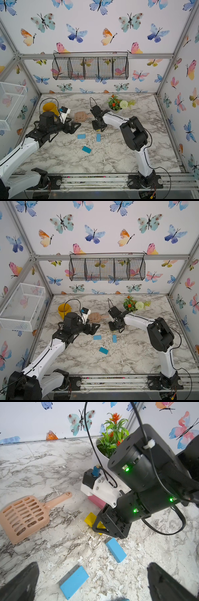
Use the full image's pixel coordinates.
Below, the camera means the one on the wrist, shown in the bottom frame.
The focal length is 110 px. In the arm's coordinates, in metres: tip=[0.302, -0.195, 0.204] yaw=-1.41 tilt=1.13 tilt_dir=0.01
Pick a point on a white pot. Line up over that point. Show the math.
White pot: at (101, 451)
Going straight down, the gripper lands at: (67, 581)
Error right in the image ≈ 0.055 m
Error up in the image ≈ 0.322 m
Image right, in the arm's axes = (cos(yaw), sin(yaw)) = (cos(-1.41), sin(-1.41)) = (0.160, -0.987)
Image up, in the arm's axes = (-sin(yaw), cos(yaw)) = (0.987, 0.160)
Move = error right · image right + error up · image up = 0.055 · (0.160, -0.987) + 0.322 · (0.987, 0.160) = (0.327, -0.003) m
Goal = tip + move = (0.302, -0.195) + (0.327, -0.003) = (0.629, -0.198) m
Length of the move = √(0.327² + (-0.003)²) = 0.327 m
Lined up before the move (within 0.02 m)? 0.327 ≥ 0.02, so no
